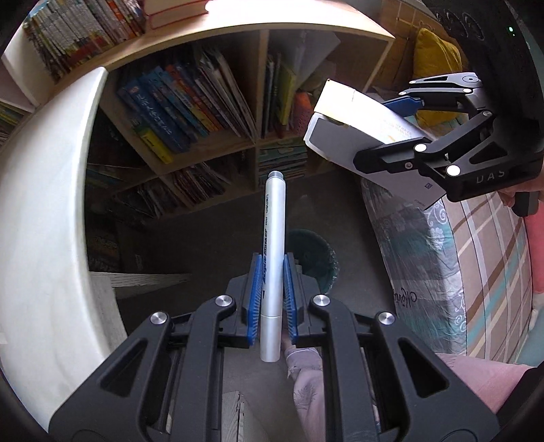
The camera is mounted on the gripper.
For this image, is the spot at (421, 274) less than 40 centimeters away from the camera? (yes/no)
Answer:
No
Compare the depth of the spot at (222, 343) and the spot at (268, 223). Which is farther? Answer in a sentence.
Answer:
The spot at (268, 223) is farther.
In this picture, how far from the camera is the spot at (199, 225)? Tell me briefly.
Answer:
Close to 85.4 centimeters.
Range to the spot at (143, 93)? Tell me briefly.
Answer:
About 30.4 centimeters from the camera.
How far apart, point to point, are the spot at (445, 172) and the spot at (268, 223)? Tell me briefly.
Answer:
Approximately 11.1 centimeters.
